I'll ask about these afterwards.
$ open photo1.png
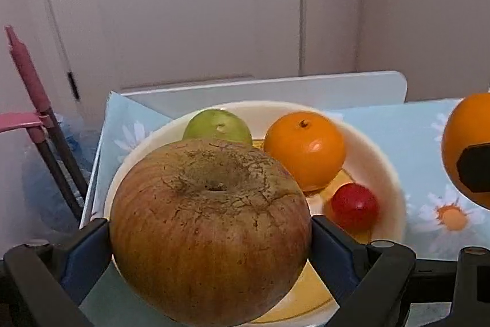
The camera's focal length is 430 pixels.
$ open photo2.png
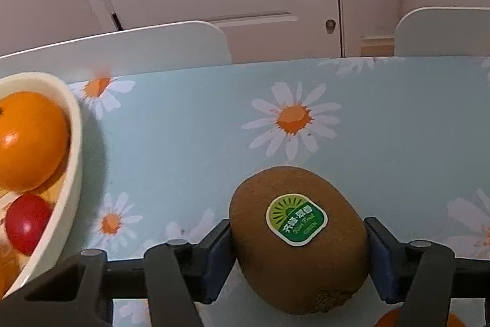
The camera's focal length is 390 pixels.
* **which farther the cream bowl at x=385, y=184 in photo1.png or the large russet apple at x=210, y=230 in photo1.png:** The cream bowl
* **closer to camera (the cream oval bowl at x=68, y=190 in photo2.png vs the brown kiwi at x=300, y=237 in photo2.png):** The brown kiwi
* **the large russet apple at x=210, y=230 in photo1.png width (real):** 2.5 in
